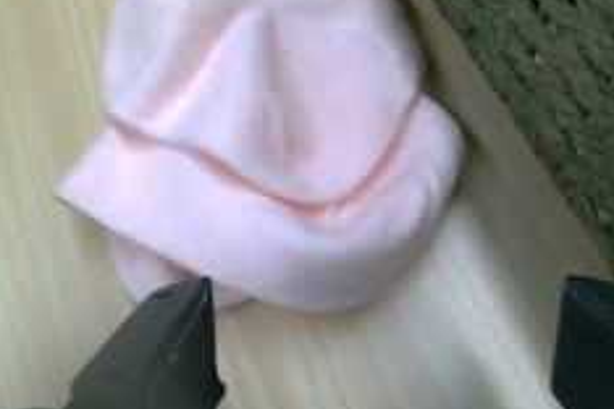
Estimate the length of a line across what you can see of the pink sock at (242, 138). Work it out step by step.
True size ≈ 9.9 cm
Edges: (98, 138), (460, 138)
Size in pixels = 460 - 98 = 362 px
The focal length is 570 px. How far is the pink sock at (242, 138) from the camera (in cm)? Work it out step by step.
Distance = focal length × true size / size in pixels = 570 × 9.9 / 362 = 15.6 cm
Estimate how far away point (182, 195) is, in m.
0.147
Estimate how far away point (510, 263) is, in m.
0.149
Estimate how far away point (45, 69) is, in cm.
18.3
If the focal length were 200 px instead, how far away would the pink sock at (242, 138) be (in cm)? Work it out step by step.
Distance = focal length × true size / size in pixels = 200 × 9.9 / 362 = 5.5 cm
